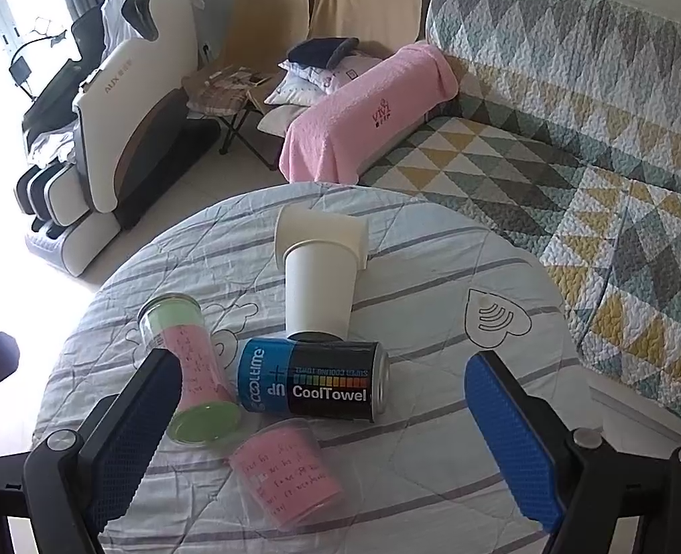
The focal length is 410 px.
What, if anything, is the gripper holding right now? The gripper is open and isn't holding anything.
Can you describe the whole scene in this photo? An open gripper faces a round table covered with a striped, quilted cloth, on which lie white cups, a CoolTowel can and clear containers with pink paper. Behind the table is a sofa with a patchwork of triangles, with a pink towel draped at one end. A white and black massage chair stands on the left near a bright window.
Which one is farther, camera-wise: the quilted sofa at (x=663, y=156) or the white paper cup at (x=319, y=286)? The quilted sofa.
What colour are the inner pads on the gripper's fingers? Blue
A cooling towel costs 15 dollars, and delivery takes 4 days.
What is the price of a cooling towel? 15 dollars
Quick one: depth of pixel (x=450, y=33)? 108.5cm.
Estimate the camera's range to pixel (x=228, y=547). 26.7cm.
